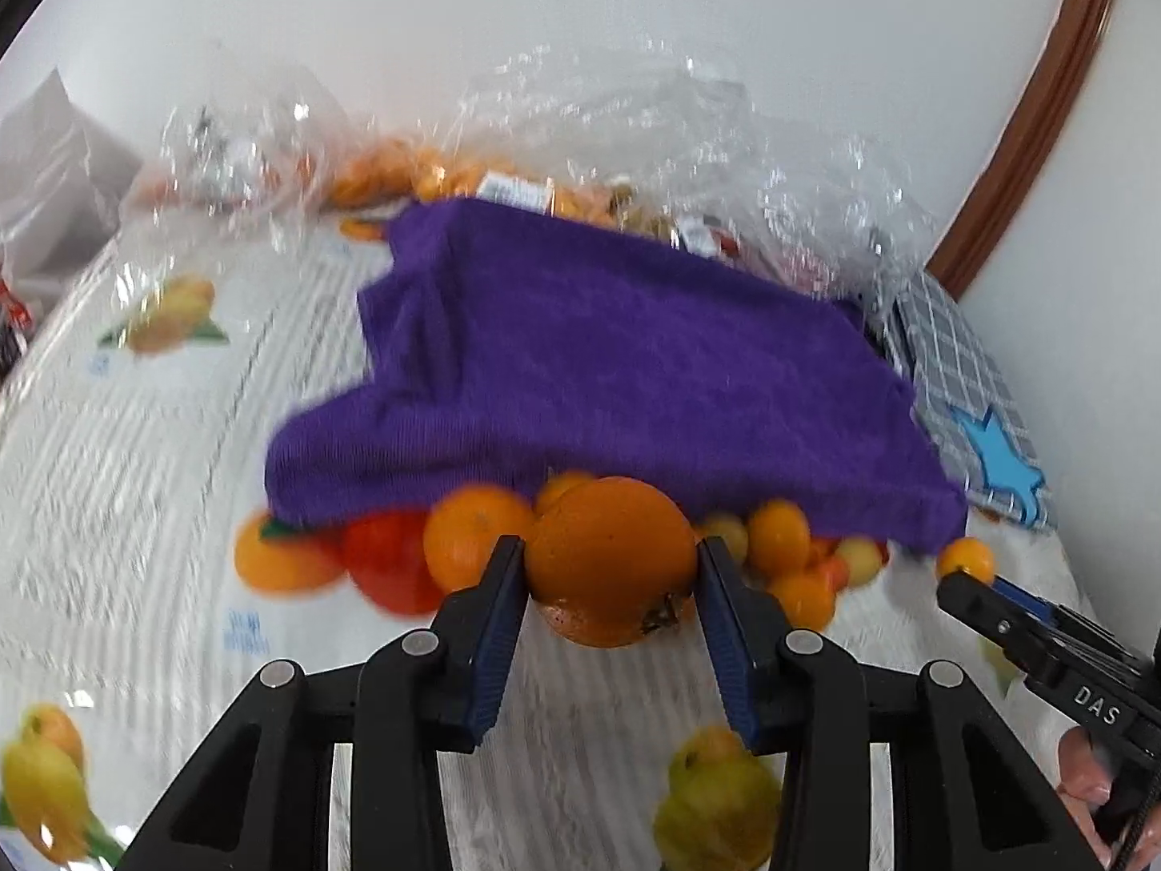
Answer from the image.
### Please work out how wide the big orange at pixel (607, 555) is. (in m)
0.041 m

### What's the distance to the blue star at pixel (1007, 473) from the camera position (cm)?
35.3 cm

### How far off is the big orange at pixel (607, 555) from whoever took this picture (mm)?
103 mm

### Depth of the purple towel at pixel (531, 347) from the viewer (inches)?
10.3 in

